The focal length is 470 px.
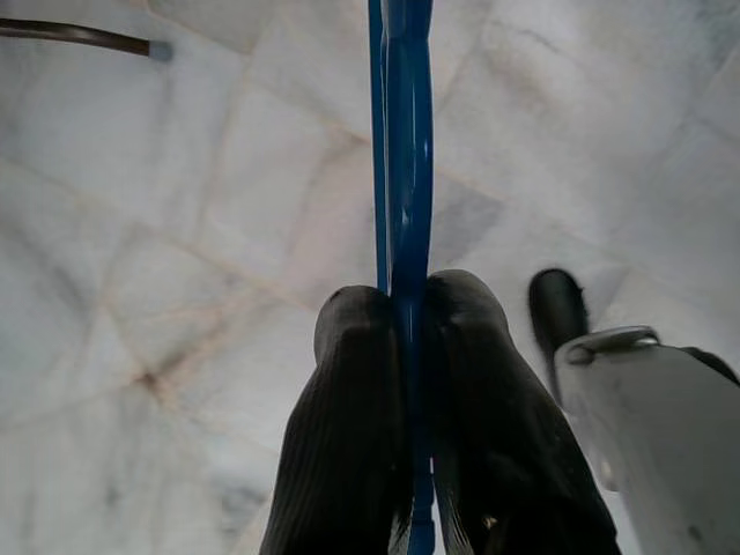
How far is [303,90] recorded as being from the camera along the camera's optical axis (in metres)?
0.635

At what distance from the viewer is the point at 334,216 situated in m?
0.649

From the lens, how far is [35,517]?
823 millimetres

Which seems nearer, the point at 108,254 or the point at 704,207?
the point at 704,207

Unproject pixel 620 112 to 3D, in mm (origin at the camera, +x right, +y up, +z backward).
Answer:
(301, 200, -571)

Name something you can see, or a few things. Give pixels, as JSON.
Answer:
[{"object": "blue hanger", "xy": [400, 140]}]

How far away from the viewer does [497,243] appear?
61.3 cm

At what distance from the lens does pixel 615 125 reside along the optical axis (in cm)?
57.3

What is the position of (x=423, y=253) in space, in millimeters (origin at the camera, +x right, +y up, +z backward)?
(8, 4, -82)

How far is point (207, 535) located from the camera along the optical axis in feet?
2.468

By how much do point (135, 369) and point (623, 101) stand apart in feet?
2.642

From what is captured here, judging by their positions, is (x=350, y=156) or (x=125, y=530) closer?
(x=350, y=156)

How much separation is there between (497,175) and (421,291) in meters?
0.556

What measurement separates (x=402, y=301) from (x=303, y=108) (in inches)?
24.01

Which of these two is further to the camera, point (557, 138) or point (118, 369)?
point (118, 369)

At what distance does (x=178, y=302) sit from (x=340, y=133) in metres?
0.354

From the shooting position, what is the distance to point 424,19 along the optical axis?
0.249 ft

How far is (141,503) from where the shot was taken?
2.531 ft
